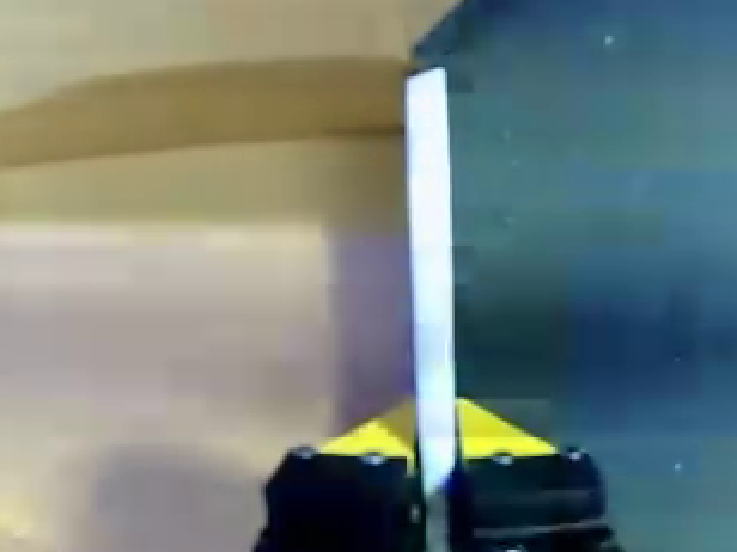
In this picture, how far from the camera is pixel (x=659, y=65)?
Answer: about 10.6cm
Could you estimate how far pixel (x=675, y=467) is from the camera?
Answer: about 11.7cm
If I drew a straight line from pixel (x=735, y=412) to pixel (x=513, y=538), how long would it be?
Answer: about 9.7cm
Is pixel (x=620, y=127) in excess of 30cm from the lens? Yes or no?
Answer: no
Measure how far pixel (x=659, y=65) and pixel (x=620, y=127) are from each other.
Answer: about 2.2cm
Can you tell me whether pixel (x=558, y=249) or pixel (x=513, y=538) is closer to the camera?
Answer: pixel (x=513, y=538)
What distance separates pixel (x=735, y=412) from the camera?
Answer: about 11.3cm
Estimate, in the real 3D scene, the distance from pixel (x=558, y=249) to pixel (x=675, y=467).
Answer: about 7.5cm
